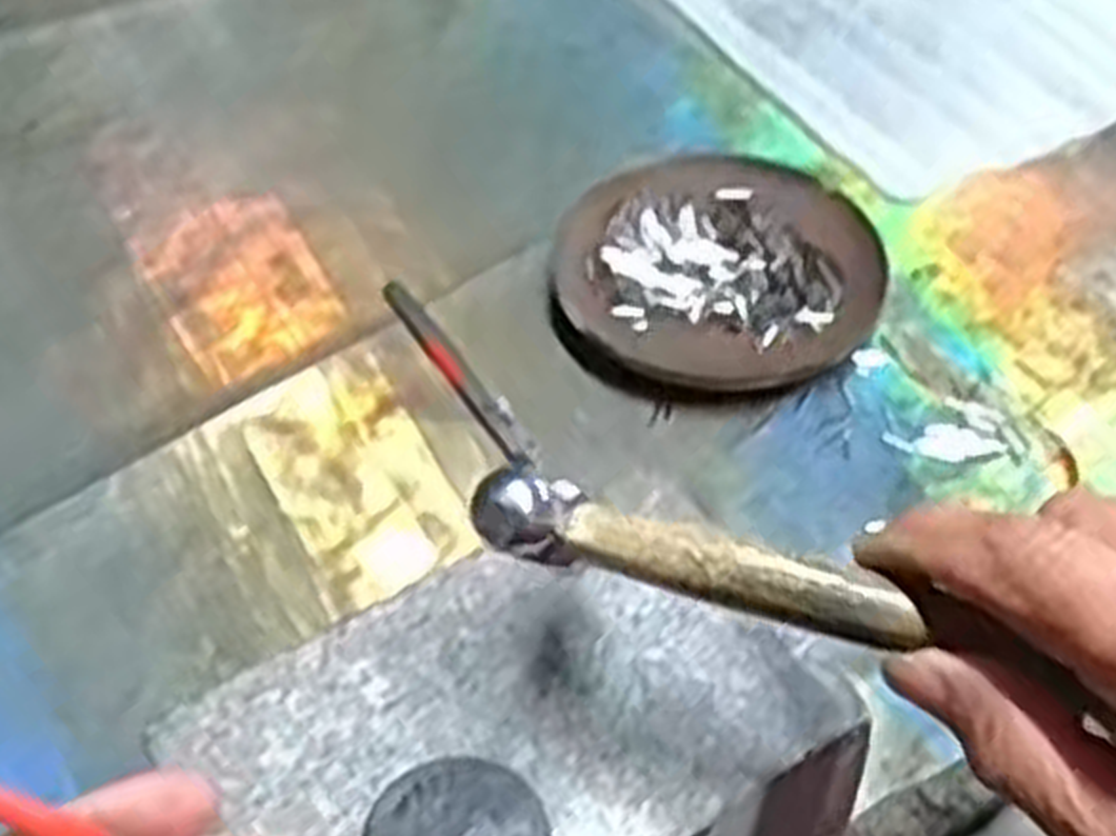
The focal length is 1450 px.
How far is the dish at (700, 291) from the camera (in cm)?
51.8
